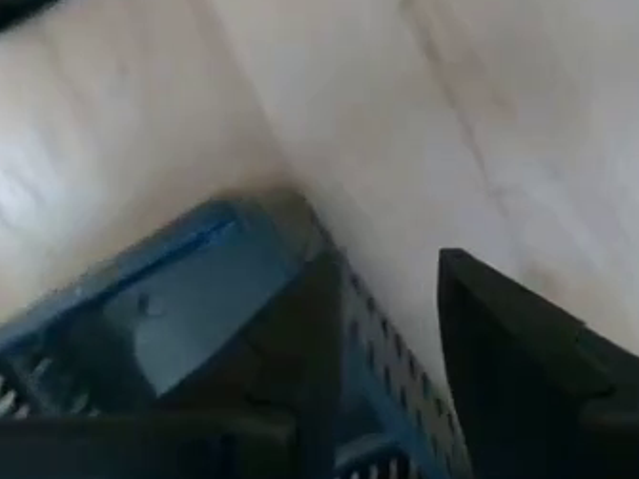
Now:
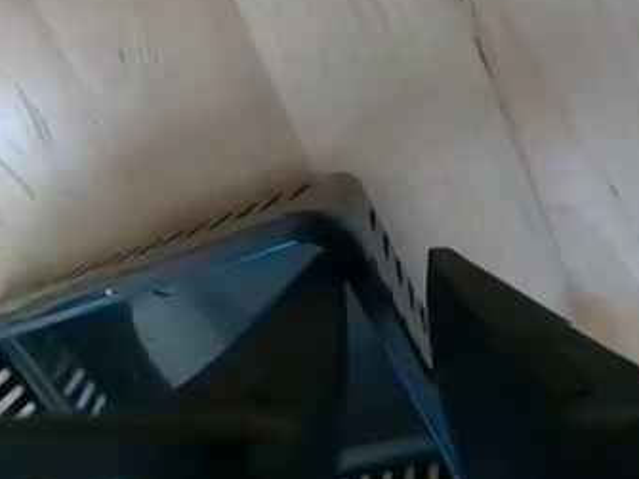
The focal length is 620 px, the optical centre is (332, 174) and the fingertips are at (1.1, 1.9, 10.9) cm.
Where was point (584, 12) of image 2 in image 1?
[515, 17]
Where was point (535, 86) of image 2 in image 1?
[480, 84]
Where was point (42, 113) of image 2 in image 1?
[57, 135]
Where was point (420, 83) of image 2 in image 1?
[379, 80]
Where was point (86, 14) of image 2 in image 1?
[98, 48]
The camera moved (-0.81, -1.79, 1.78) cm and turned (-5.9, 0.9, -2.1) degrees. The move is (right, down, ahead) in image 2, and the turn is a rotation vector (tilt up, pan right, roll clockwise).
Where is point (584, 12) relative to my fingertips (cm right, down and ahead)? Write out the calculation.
In image 1: (515, 17)
Lens distortion: small
With the camera's turn undone = (515, 17) rotated by (5.9, -0.9, 2.1) degrees = (517, -45)
Disparity in x = 517 − 584 = -67 px
Pixels from centre = 517 − 332 = 185 px
Depth = (focal length × move right − pixels from centre × move ahead) / disparity = (620 × (-0.81) − 185 × 1.78) / (-67) = (-502.2 − 329.3) / (-67) = -831.5 / (-67) = 12.4 cm
Right of the camera = (x − centre x) × depth / focal length = (584 − 332) × 12.4 / 620 = 5.0 cm
Down from the camera = (y − centre y) × depth / focal length = (12 − 174) × 12.4 / 620 = -3.2 cm
From the fingertips = (right, down, depth) − fingertips = (5.0, -3.2, 12.4) − (1.1, 1.9, 10.9) = (3.9, -5.1, 1.5) cm
Is that point where the fingertips would close? no
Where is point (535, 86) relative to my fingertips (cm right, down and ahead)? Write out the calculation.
In image 1: (480, 84)
Lens distortion: small
With the camera's turn undone = (480, 84) rotated by (5.9, -0.9, 2.1) degrees = (477, 24)
Disparity in y = 24 − 86 = -62 px
Pixels from centre = 24 − 174 = -150 px
Depth = (focal length × move down − pixels from centre × move ahead) / disparity = (620 × (-1.79) − (-150) × 1.78) / (-62) = (-1109.8 − (-267)) / (-62) = -842.8 / (-62) = 13.6 cm
Right of the camera = (x − centre x) × depth / focal length = (535 − 332) × 13.6 / 620 = 4.5 cm
Down from the camera = (y − centre y) × depth / focal length = (86 − 174) × 13.6 / 620 = -1.9 cm
From the fingertips = (right, down, depth) − fingertips = (4.5, -1.9, 13.6) − (1.1, 1.9, 10.9) = (3.4, -3.8, 2.7) cm
Is that point where the fingertips would close? no
